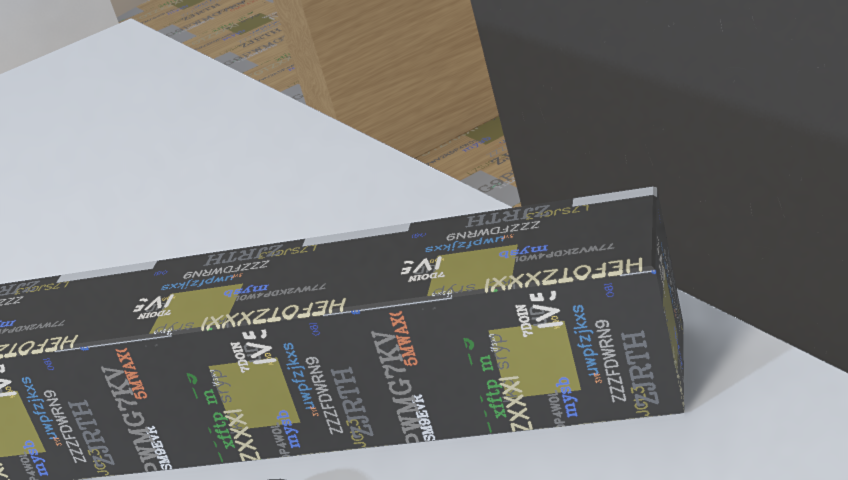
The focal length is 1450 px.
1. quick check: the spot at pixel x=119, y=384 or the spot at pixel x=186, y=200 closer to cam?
the spot at pixel x=119, y=384
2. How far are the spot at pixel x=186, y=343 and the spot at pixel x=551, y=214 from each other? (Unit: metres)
0.10 metres
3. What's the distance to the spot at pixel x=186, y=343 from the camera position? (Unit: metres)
0.36 metres
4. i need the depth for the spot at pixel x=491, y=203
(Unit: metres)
0.47 metres
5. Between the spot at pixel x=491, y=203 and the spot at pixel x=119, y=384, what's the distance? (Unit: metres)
0.15 metres
